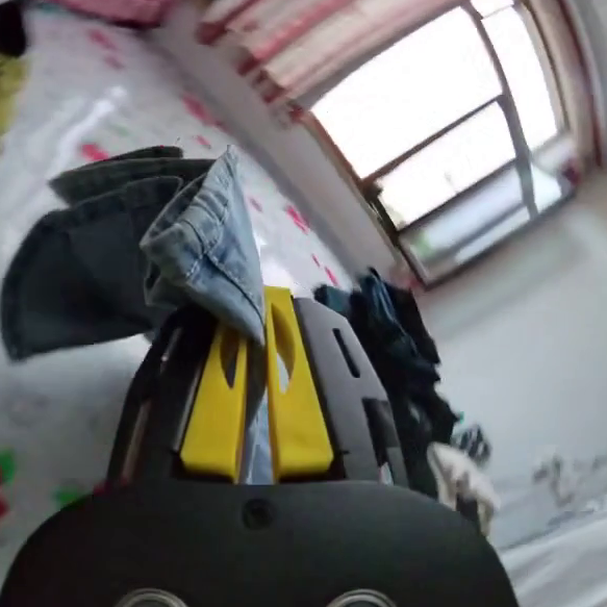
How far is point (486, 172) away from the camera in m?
2.387

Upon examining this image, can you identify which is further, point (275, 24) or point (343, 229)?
point (343, 229)

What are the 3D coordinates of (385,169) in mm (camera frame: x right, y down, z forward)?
(716, -1103, 2275)

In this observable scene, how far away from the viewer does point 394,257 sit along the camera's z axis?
94.30 inches

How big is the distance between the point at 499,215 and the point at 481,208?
0.658ft

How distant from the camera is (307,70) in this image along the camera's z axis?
4.758ft

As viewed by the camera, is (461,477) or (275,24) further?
(275,24)

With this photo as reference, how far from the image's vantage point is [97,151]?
0.474m

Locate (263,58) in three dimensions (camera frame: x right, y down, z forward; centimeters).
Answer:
(-18.9, -147.2, 138.7)

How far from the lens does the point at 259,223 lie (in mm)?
1117

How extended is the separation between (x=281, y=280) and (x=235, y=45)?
154.1 cm

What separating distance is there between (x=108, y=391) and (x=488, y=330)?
249.9 cm

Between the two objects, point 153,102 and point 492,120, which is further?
point 492,120

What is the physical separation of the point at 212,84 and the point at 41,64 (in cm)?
132.6

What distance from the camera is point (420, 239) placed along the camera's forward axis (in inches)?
104.89

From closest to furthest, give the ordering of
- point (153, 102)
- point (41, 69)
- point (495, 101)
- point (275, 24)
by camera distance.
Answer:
point (41, 69) → point (153, 102) → point (275, 24) → point (495, 101)

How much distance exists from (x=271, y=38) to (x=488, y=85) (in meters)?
1.887

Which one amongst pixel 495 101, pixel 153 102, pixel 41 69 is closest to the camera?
pixel 41 69

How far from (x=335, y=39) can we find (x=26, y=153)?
180.9cm

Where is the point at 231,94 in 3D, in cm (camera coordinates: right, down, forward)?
(-41.3, -130.9, 151.5)

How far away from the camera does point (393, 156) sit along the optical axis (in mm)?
2221

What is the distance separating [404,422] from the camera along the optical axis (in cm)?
107.8

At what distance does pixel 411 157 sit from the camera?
2250 mm
